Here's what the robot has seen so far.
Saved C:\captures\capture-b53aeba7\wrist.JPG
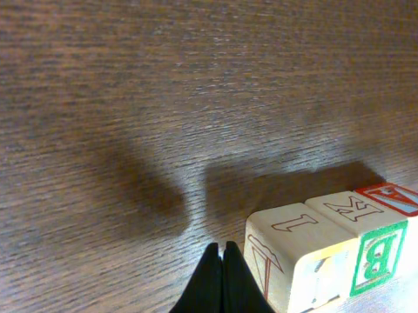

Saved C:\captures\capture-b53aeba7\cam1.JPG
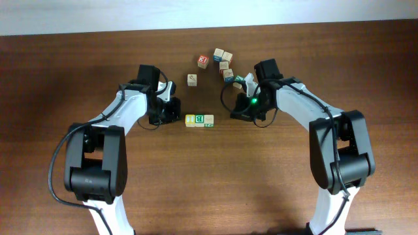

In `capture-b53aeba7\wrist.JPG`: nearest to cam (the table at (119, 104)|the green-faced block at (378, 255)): table
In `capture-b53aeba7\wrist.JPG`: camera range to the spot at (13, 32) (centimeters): 7.0
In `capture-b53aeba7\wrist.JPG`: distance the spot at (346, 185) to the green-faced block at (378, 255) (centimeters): 3.7
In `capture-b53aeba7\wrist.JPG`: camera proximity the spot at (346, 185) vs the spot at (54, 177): spot at (54, 177)
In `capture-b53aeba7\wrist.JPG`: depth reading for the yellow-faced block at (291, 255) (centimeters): 9.1
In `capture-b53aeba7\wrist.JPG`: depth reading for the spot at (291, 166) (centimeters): 11.7
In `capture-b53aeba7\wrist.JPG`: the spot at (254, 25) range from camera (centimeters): 9.3
